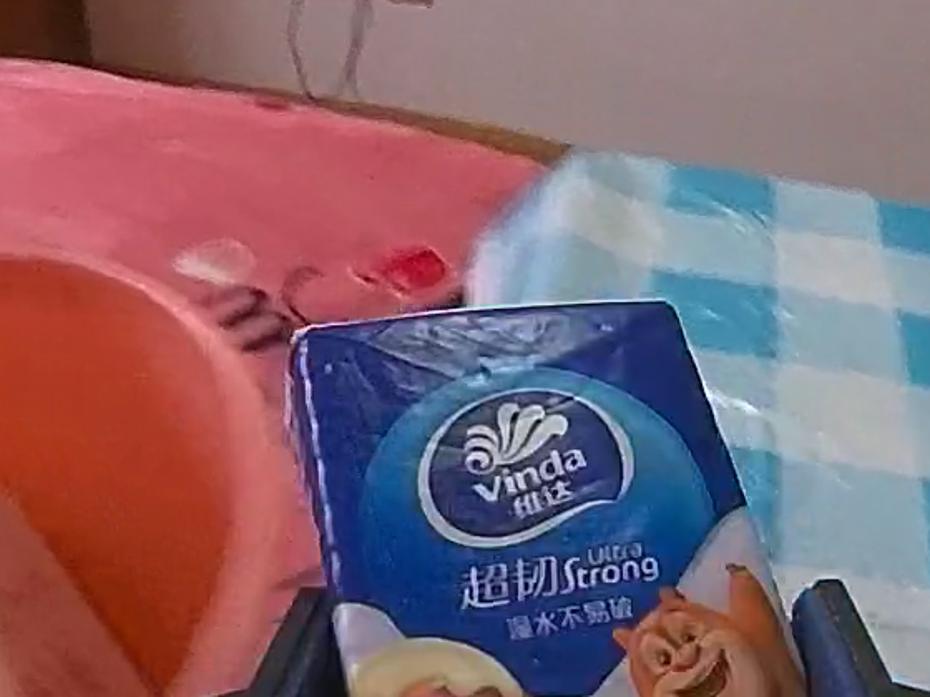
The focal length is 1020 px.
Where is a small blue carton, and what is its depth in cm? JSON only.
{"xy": [572, 664], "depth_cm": 10.7}
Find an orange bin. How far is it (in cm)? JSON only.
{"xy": [102, 395], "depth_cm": 23.2}
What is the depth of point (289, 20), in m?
1.79
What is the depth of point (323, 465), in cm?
11.9
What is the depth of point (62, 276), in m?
0.23
